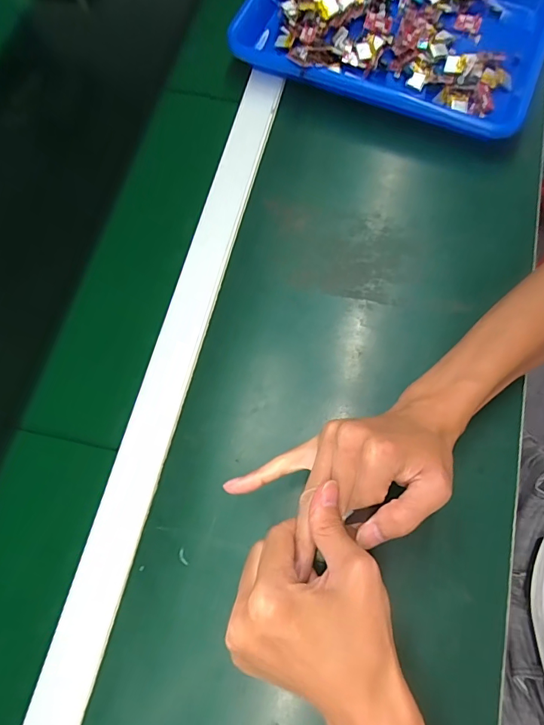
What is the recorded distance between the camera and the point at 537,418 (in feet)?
3.356

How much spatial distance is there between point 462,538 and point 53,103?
1459 mm

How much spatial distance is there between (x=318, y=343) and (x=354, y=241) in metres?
0.118

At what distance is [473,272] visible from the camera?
0.413 meters

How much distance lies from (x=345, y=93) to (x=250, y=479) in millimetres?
431

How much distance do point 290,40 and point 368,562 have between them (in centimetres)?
56.5

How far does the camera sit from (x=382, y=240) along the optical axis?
0.441 meters

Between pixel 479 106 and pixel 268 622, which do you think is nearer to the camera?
pixel 268 622

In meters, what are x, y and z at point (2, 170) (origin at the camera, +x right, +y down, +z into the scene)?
(-0.637, -0.453, 1.211)

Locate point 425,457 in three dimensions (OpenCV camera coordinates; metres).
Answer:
(0.103, 0.064, 0.269)

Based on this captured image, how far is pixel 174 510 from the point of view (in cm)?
36.2

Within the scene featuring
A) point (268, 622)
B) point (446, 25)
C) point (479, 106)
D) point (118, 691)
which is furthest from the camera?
point (446, 25)

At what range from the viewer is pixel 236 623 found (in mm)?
229

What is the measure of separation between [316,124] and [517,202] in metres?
0.244

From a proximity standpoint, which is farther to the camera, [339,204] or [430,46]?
[430,46]

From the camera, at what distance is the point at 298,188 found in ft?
1.535

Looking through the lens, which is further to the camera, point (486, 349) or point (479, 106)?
point (479, 106)

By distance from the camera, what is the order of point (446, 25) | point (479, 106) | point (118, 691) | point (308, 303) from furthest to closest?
1. point (446, 25)
2. point (479, 106)
3. point (308, 303)
4. point (118, 691)

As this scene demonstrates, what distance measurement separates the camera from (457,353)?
1.122ft

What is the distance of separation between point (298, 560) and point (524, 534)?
0.358m

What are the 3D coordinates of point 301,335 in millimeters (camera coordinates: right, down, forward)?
(31, -23, 407)

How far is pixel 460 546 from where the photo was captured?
0.317m

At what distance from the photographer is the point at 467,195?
0.452 m
